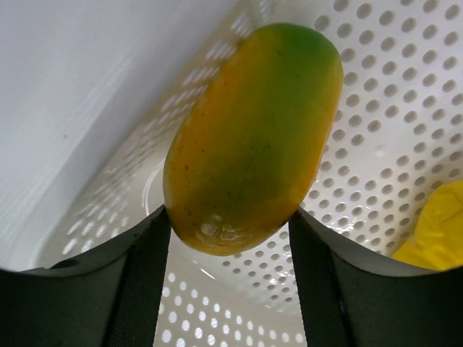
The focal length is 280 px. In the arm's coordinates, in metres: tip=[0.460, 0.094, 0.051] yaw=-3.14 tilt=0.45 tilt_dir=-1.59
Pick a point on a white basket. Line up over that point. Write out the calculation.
White basket: pixel (394, 147)
Where the gripper would land: (230, 209)
Gap right in the picture ≈ 0.100 m
Gap up in the picture ≈ 0.022 m
Picture right, in the arm's axes = (cos(yaw), sin(yaw)) = (cos(-3.14), sin(-3.14)) = (-1.000, -0.002)
Picture up, in the arm's axes = (-sin(yaw), cos(yaw)) = (0.002, -1.000)
Move = gap right * picture right + gap up * picture up = 0.100 * (-1.000, -0.002) + 0.022 * (0.002, -1.000) = (-0.100, -0.022) m
New position = tip + move = (0.460, 0.094) + (-0.100, -0.022) = (0.360, 0.072) m
Length of the move = sqrt((-0.100)^2 + (-0.022)^2) = 0.102 m
Lined up to begin with (within 0.02 m)? 0.102 >= 0.02, so no
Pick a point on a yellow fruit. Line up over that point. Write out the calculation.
Yellow fruit: pixel (243, 158)
Where the gripper would land: (230, 209)
Gap right in the picture ≈ 0.005 m
Gap up in the picture ≈ 0.037 m
Picture right, in the arm's axes = (cos(yaw), sin(yaw)) = (cos(-3.14), sin(-3.14)) = (-1.000, -0.002)
Picture up, in the arm's axes = (-sin(yaw), cos(yaw)) = (0.002, -1.000)
Move = gap right * picture right + gap up * picture up = 0.005 * (-1.000, -0.002) + 0.037 * (0.002, -1.000) = (-0.005, -0.037) m
New position = tip + move = (0.460, 0.094) + (-0.005, -0.037) = (0.455, 0.057) m
Length of the move = sqrt((-0.005)^2 + (-0.037)^2) = 0.037 m
Lined up to begin with (within 0.02 m)? 0.037 >= 0.02, so no
